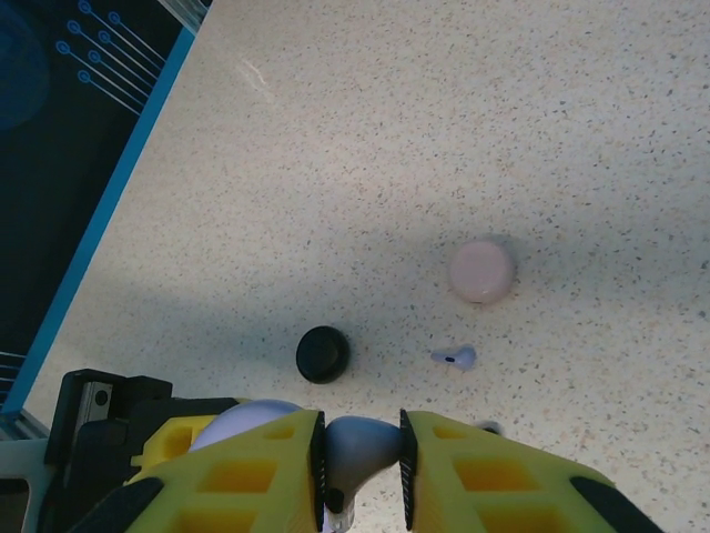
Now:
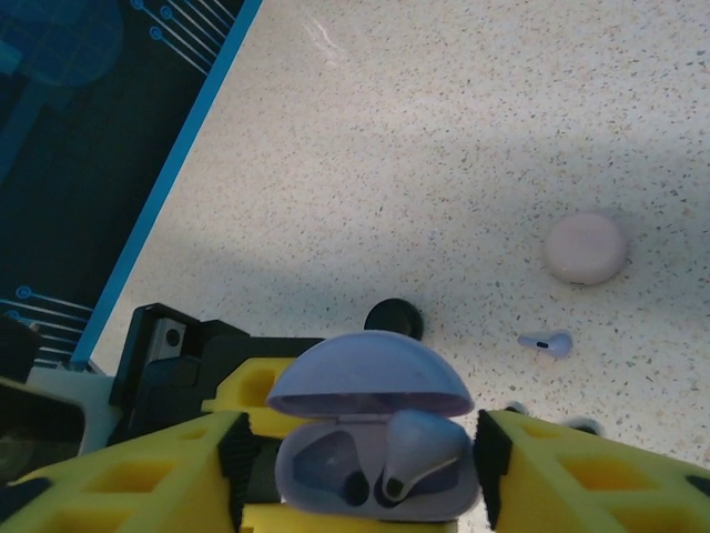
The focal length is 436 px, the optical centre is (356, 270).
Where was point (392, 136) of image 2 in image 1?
[316, 174]
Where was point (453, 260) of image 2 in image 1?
[373, 287]
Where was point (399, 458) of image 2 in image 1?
moved
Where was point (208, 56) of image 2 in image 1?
[139, 97]
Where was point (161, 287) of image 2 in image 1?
[98, 328]
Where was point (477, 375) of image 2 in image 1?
[398, 391]
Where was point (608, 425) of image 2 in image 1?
[507, 426]
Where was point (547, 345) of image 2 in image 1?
[454, 360]
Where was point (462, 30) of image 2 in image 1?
[373, 78]
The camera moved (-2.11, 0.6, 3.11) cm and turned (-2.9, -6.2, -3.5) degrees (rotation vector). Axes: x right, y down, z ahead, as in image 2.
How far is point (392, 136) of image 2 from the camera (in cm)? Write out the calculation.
Same point in image 1: (316, 174)
Lens distortion: small
Corrected for the turn = (316, 174) rotated by (2.9, 6.2, 3.5) degrees = (370, 150)
Shift in x = 370 - 392 = -22 px
Pixels from centre = 370 - 356 = 14 px
Depth = (focal length * move right - pixels from centre * move ahead) / shift = (436 * (-2.11) - 14 * 3.11) / (-22) = (-919.96 - 43.54) / (-22) = -963.5 / (-22) = 43.8 cm
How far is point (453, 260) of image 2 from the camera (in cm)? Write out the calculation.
Same point in image 1: (373, 287)
Lens distortion: small
Corrected for the turn = (373, 287) rotated by (2.9, 6.2, 3.5) degrees = (420, 267)
Shift in x = 420 - 453 = -33 px
Pixels from centre = 420 - 356 = 64 px
Depth = (focal length * move right - pixels from centre * move ahead) / shift = (436 * (-2.11) - 64 * 3.11) / (-33) = (-919.96 - 199.04) / (-33) = -1119 / (-33) = 33.9 cm
